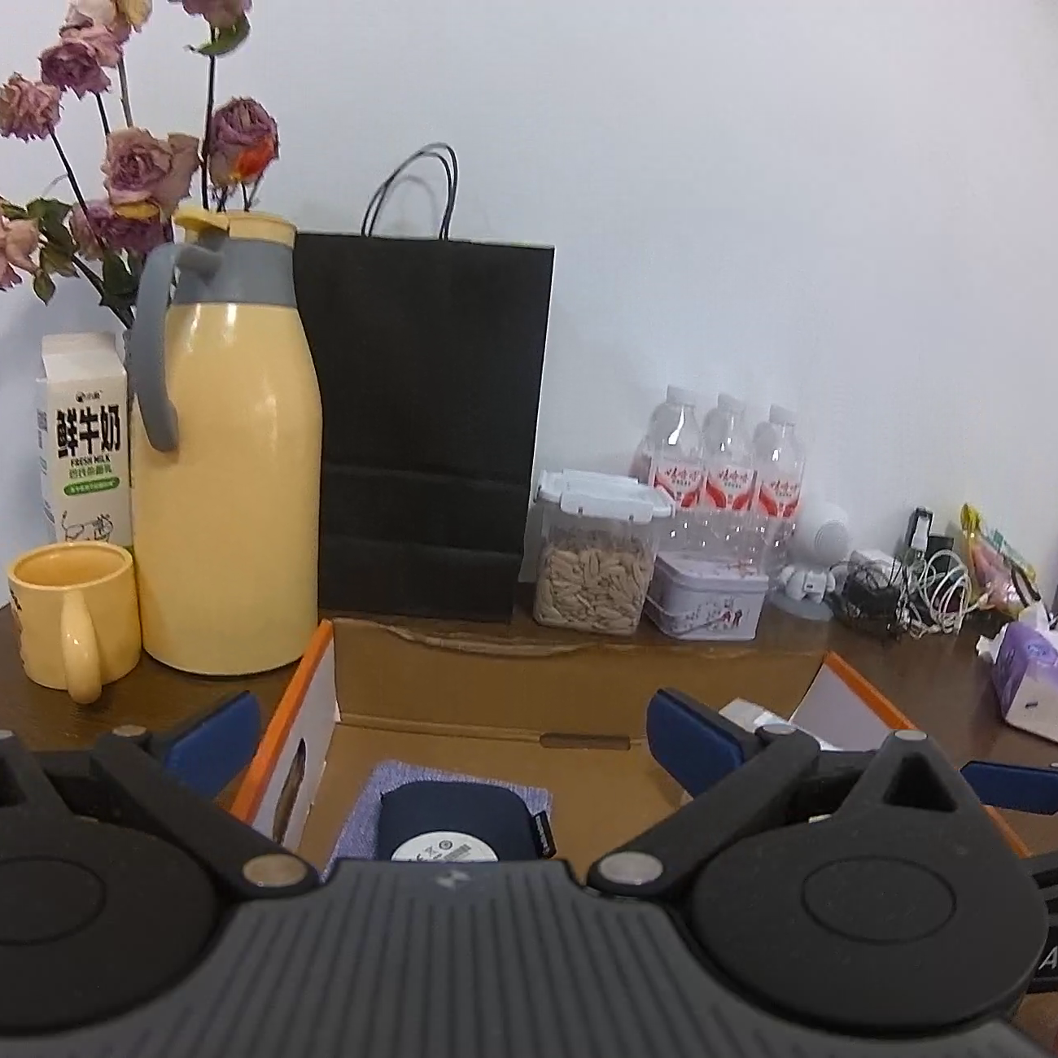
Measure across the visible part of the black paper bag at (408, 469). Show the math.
Actual size ≈ 32.2 cm
Endpoints: (398, 613), (425, 239)
Size in pixels = sqrt((425 - 398)^2 + (613 - 239)^2) = 375 px
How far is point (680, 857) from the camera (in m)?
0.062
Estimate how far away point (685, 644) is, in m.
0.518
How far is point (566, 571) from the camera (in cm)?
51.5
